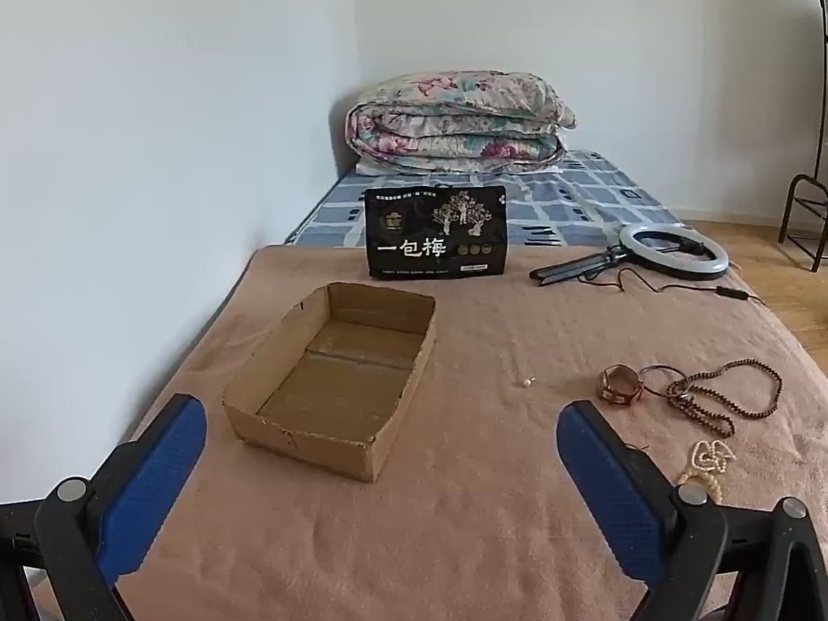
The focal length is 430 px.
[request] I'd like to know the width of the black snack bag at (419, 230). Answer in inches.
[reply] 6in
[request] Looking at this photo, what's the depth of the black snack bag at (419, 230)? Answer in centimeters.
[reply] 69cm
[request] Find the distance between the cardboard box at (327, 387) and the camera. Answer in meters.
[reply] 0.49m
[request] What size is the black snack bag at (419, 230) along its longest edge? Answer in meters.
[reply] 0.23m
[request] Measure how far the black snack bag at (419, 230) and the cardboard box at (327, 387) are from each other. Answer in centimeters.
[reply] 31cm
